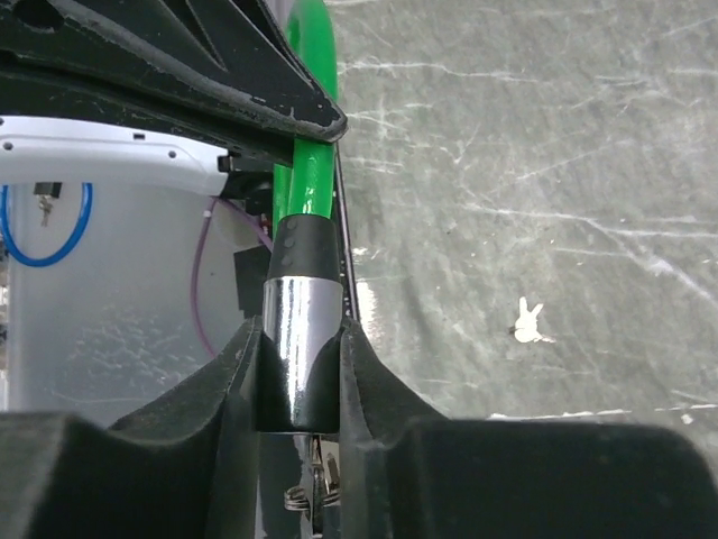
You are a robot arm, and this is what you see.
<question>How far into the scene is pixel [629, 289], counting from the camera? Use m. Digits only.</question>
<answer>0.422</answer>
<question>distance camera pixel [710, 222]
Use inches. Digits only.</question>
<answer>16.2</answer>
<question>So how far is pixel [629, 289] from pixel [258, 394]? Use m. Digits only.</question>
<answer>0.390</answer>
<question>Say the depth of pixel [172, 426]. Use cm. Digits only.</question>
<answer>6.9</answer>
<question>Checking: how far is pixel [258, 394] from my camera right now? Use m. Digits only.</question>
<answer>0.122</answer>
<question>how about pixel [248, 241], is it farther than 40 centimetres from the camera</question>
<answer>yes</answer>
